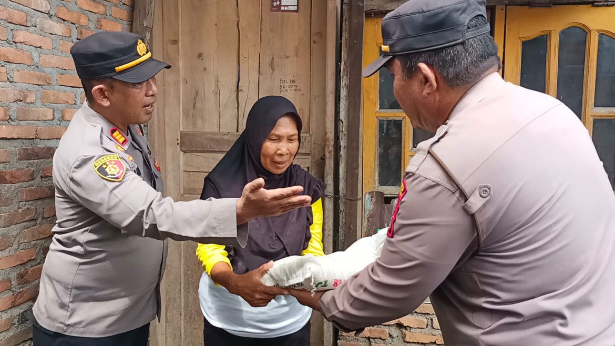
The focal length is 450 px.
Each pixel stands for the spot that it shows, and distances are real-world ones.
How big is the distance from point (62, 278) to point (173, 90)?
5.05 feet

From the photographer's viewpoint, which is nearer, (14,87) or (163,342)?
(14,87)

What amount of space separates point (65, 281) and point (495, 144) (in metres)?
1.65

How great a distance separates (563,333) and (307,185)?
130 centimetres

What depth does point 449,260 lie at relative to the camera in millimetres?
1141

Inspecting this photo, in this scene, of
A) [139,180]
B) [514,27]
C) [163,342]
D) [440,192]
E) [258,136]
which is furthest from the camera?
[163,342]

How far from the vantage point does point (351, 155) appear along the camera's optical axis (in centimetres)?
270

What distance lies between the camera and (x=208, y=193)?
2.09 meters

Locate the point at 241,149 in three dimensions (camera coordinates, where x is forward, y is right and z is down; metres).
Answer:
(2.19, -0.32, -0.11)

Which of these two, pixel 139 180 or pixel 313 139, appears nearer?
pixel 139 180

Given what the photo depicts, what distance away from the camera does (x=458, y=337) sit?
1264mm

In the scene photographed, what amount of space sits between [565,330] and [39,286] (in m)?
2.21

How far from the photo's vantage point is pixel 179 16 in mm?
2932

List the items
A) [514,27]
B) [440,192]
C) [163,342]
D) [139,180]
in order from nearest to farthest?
[440,192] → [139,180] → [514,27] → [163,342]

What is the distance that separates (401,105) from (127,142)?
1.13m

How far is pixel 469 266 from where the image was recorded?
1.19m

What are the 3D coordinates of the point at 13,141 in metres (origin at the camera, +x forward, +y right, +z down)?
(2.10, -1.36, -0.14)

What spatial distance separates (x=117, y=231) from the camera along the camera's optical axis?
71.1 inches

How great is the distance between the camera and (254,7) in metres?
2.86

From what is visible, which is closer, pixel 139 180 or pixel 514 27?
pixel 139 180

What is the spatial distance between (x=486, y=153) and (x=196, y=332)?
2651 millimetres

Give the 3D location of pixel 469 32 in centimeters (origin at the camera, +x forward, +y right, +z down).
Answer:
(122, 43, -38)

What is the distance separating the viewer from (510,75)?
2.58 meters
